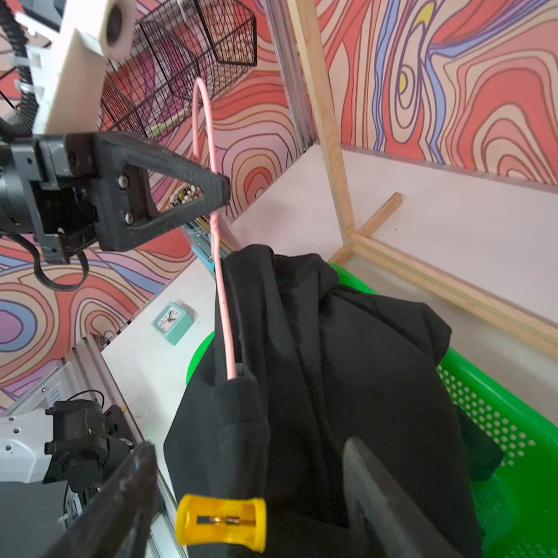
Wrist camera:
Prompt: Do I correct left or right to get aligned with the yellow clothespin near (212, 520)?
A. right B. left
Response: B

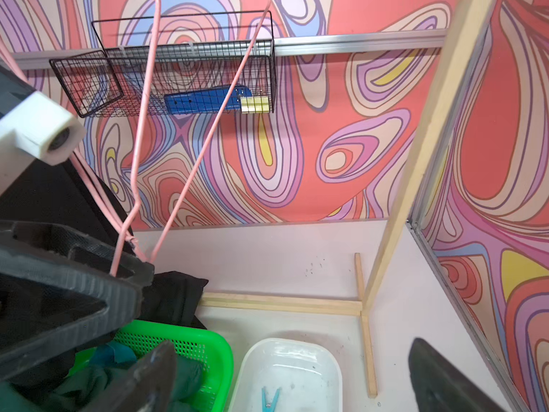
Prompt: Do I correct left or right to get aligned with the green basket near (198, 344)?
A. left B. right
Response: A

